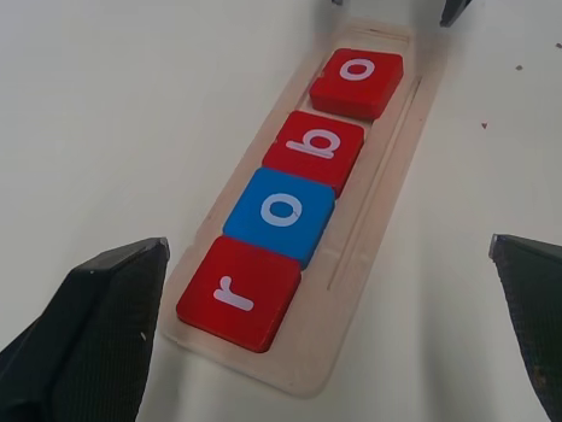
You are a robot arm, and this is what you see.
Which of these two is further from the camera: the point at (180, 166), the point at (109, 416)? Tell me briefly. That would be the point at (180, 166).
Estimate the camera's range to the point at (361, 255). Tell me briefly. About 6.4 inches.
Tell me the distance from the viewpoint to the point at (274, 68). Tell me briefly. Somewhere near 8.4 inches.
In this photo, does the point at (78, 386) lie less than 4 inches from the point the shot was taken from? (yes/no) Yes.
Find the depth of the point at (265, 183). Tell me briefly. Close to 6.8 inches.
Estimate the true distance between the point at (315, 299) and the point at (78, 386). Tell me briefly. It's about 3.9 inches.
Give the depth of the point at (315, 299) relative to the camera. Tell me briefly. Maybe 6.2 inches.
